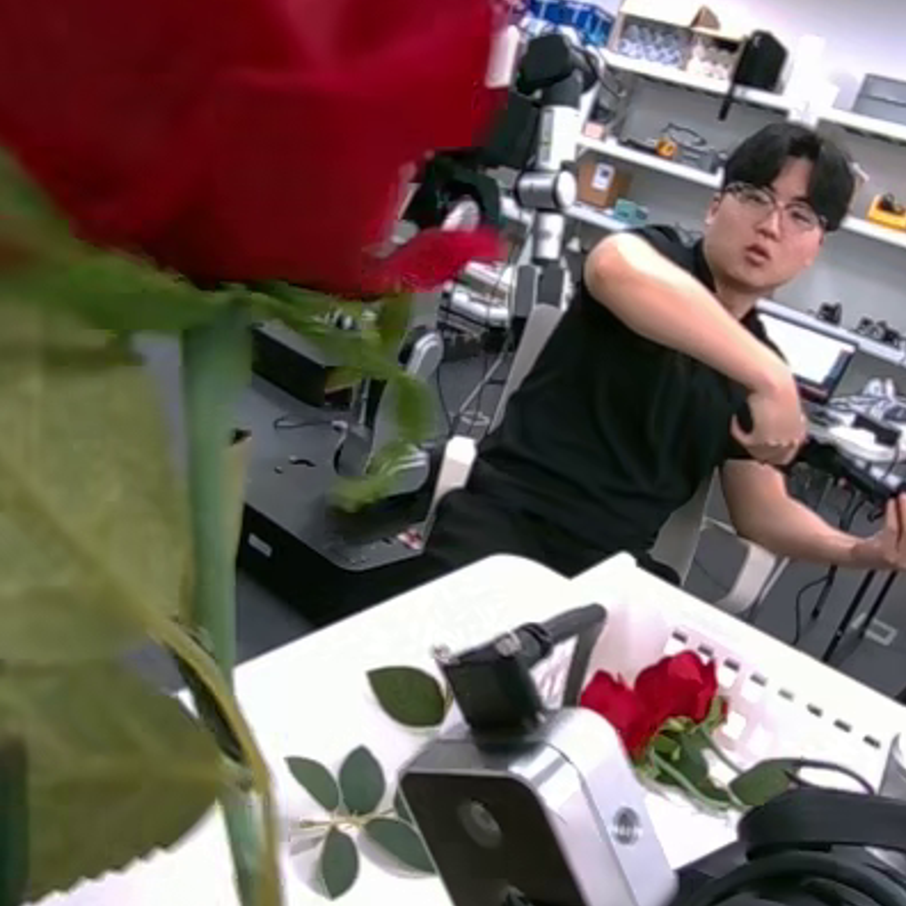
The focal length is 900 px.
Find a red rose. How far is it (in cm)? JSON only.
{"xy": [687, 682], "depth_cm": 71.7}
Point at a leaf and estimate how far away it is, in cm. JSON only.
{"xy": [401, 692], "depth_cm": 70.1}
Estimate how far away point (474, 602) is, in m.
0.913
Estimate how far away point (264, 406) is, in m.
3.346
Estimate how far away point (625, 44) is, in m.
5.208
